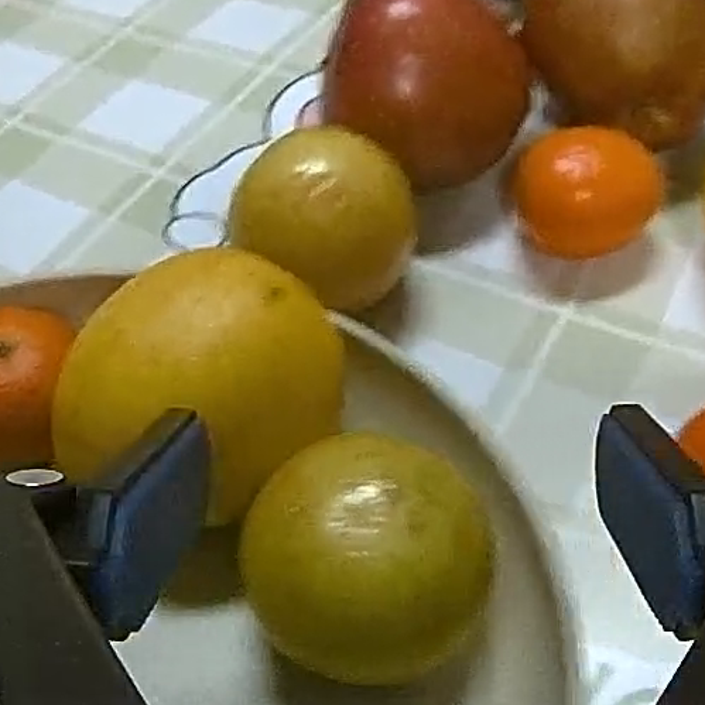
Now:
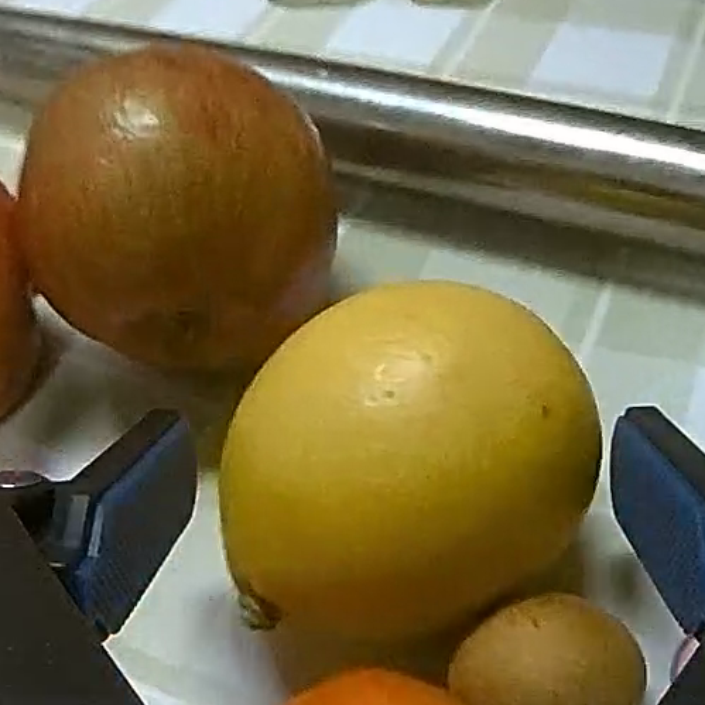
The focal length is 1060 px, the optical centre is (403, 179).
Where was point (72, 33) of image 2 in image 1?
out of view
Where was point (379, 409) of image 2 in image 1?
out of view
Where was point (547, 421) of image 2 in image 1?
out of view
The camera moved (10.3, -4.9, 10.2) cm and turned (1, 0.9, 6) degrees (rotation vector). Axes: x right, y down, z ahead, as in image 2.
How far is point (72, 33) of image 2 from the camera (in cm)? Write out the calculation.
Match in image 1: out of view, so can't triangulate
Estimated depth ≈ 28.5 cm
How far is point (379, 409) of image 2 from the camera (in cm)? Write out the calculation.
Match in image 1: out of view, so can't triangulate
Estimated depth ≈ 14.6 cm
